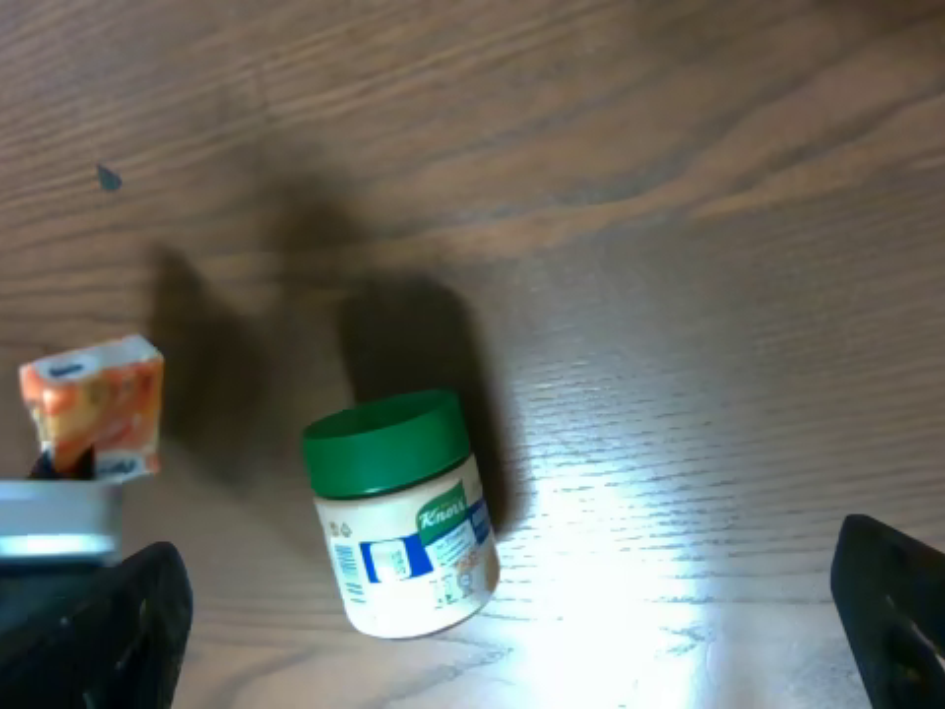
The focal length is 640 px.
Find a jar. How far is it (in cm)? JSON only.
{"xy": [392, 469], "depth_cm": 23.1}
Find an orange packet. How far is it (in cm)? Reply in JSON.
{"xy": [91, 390], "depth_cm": 26.9}
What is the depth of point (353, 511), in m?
0.23
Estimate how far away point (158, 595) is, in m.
0.09
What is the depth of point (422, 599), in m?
0.23
